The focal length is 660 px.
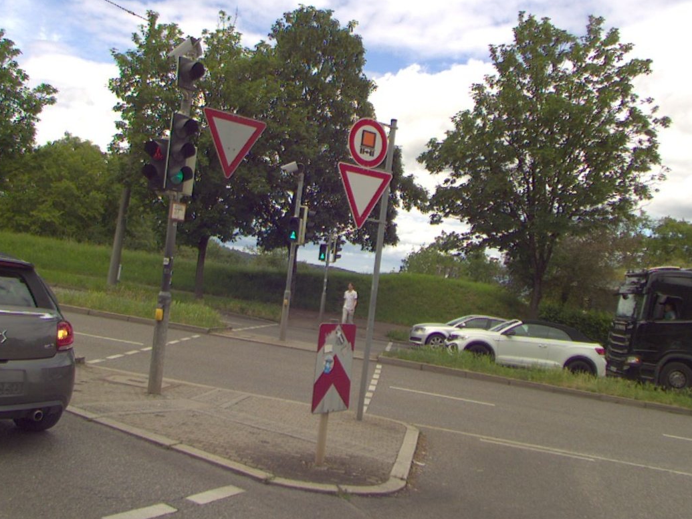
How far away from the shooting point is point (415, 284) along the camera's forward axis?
3418 cm

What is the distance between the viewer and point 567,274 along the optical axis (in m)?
29.8

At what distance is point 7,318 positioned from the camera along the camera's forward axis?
14.5 ft

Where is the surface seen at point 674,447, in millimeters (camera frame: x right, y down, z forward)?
(5343, 2965, 11097)

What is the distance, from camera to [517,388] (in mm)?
14990

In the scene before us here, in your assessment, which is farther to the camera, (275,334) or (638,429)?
(275,334)

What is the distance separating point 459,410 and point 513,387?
4248mm

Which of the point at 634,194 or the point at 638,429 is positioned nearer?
the point at 638,429

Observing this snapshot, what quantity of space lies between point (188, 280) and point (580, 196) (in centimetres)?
1872

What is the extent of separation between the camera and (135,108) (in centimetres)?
2517

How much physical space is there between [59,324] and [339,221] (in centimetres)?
2344

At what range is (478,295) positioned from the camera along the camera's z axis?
3439 centimetres

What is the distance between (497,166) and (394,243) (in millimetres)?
6669

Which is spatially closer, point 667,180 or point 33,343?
point 33,343

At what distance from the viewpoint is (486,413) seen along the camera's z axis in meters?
11.4

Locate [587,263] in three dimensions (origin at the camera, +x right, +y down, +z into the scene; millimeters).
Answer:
(10552, 158, 29748)

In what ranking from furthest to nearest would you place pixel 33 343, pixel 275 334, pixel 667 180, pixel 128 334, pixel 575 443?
pixel 667 180
pixel 275 334
pixel 128 334
pixel 575 443
pixel 33 343

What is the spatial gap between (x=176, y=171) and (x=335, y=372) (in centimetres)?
316

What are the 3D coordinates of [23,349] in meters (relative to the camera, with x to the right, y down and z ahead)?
(-2.24, 0.60, 4.43)

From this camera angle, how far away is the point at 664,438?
11.8m

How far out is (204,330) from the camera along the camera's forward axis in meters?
15.4

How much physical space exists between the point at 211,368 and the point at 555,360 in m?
10.2

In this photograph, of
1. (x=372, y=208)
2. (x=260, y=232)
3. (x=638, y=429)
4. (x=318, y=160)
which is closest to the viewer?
(x=372, y=208)
